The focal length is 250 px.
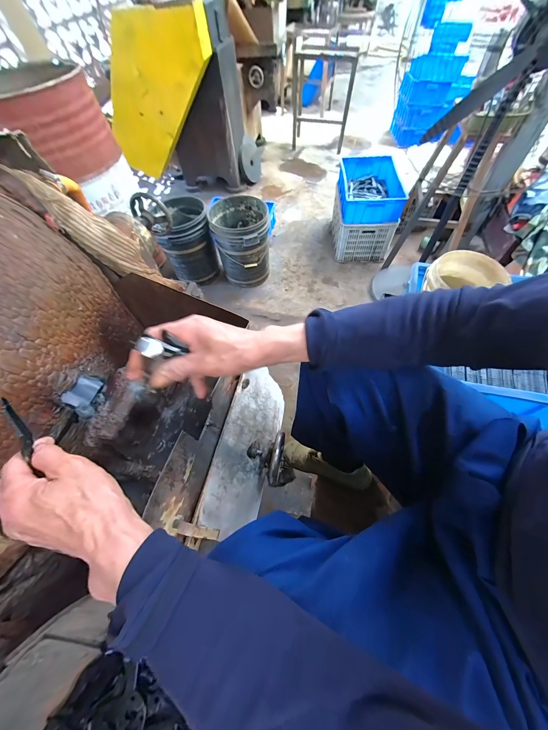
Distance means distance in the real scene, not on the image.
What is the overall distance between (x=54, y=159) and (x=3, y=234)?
4.022 feet

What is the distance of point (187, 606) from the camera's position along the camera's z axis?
0.188 m

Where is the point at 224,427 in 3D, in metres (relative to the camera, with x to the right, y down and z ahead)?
(-0.092, 0.119, 0.481)

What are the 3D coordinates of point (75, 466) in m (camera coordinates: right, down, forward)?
(-0.176, 0.090, 0.228)

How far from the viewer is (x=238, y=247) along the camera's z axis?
1529 millimetres

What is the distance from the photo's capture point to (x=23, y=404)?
371 mm

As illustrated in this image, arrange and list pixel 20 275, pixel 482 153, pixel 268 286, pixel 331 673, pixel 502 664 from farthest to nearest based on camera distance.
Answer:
pixel 268 286
pixel 482 153
pixel 20 275
pixel 502 664
pixel 331 673

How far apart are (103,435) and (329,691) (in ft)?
1.118

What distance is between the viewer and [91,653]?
378mm

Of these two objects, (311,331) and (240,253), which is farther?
(240,253)

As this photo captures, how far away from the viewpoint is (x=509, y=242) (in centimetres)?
133.7

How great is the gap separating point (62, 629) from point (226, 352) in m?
0.436

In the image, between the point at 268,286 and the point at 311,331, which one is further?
the point at 268,286

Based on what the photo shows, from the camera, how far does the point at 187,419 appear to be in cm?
54.0

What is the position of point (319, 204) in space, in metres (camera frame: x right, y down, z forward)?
(0.424, -1.478, 2.366)

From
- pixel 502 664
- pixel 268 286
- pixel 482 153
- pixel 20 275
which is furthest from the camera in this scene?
pixel 268 286

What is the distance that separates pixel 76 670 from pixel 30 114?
175.0 centimetres

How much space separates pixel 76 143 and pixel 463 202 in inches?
78.97

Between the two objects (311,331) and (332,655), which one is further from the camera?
(311,331)

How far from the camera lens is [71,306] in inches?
17.92

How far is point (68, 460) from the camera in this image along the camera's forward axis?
22.9cm

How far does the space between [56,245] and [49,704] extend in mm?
686

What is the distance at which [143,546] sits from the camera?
204 mm
